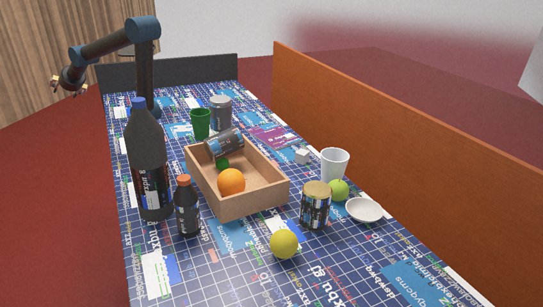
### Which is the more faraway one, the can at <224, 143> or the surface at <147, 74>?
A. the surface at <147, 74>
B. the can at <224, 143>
B

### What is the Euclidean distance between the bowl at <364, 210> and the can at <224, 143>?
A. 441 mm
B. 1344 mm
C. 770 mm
A

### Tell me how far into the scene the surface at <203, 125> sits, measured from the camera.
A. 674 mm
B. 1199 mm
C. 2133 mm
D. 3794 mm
B

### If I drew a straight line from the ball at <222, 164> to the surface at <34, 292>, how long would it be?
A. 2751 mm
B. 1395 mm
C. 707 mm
B

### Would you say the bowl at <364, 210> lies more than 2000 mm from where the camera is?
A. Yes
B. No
B

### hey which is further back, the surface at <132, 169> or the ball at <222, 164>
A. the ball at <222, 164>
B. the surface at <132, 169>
A

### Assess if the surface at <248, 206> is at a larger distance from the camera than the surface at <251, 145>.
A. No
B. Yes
A

